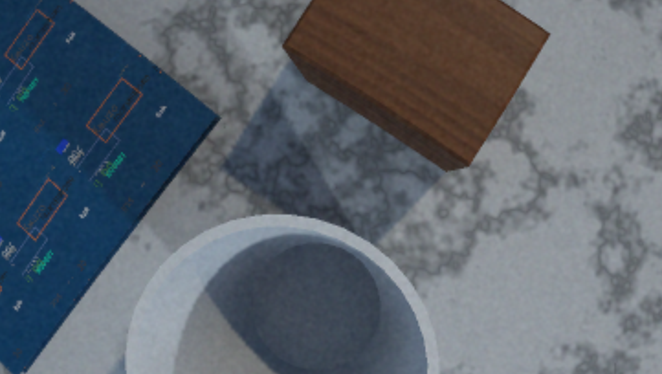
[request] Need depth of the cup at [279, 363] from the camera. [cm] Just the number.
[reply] 26.4
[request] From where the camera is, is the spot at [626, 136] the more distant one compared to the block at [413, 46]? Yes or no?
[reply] yes
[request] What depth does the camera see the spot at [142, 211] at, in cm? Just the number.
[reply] 26.9
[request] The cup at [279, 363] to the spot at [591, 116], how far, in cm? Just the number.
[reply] 16.3
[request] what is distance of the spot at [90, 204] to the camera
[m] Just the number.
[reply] 0.270
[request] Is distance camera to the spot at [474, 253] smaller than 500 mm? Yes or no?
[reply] yes
